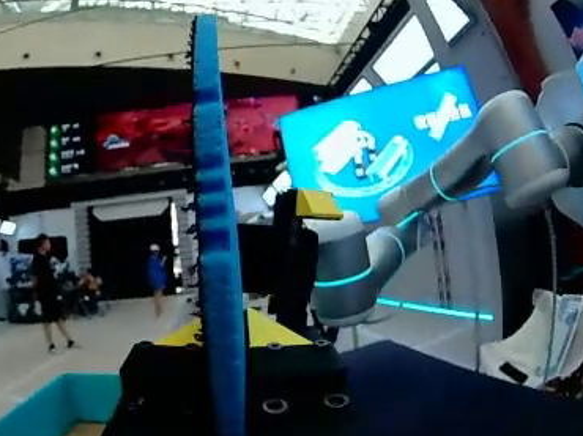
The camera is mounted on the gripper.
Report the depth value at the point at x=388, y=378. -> The camera is 77.1 centimetres from the point at x=388, y=378.
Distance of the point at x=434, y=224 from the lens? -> I'd say 386.6 centimetres.
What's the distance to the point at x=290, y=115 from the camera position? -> Somewhere near 170.3 centimetres.
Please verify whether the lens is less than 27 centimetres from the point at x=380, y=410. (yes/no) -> no
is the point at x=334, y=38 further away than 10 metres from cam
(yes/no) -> no
